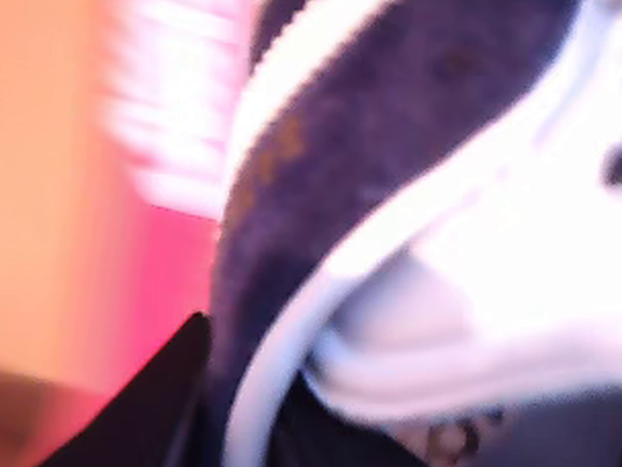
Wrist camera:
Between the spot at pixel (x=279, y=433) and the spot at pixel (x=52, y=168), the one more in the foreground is the spot at pixel (x=279, y=433).
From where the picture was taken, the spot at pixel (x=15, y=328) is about 13.4 inches away.
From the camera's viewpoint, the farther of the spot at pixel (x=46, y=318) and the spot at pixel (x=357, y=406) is the spot at pixel (x=46, y=318).
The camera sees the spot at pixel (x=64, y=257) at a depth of 13.0 inches.
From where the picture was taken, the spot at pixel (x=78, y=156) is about 12.8 inches away.
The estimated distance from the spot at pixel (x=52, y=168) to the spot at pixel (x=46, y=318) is 2.2 inches.
